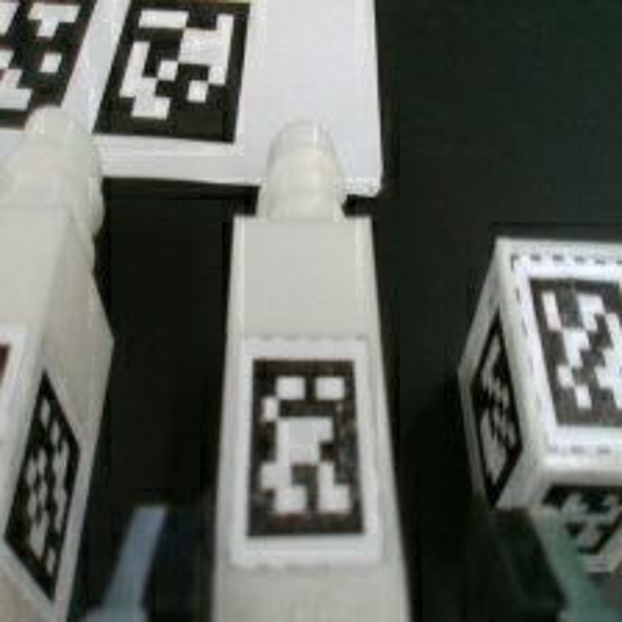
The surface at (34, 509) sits 8.4 cm from the camera.
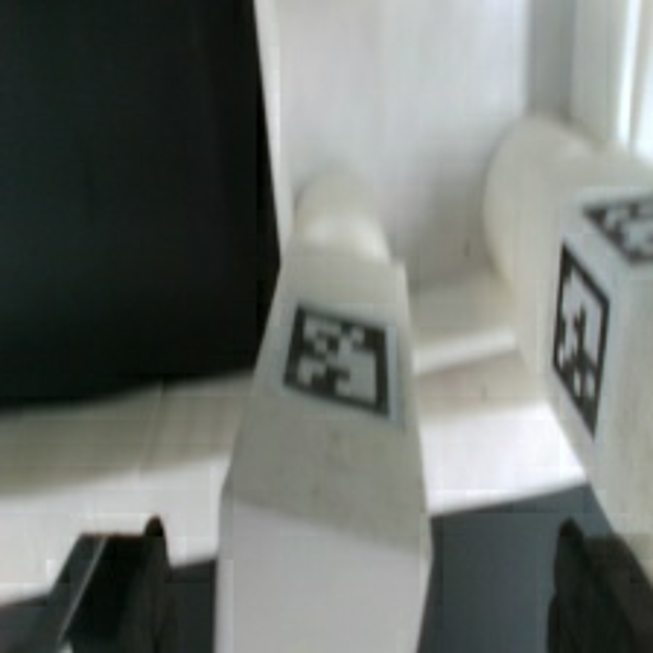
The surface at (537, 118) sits 15.3 cm from the camera.
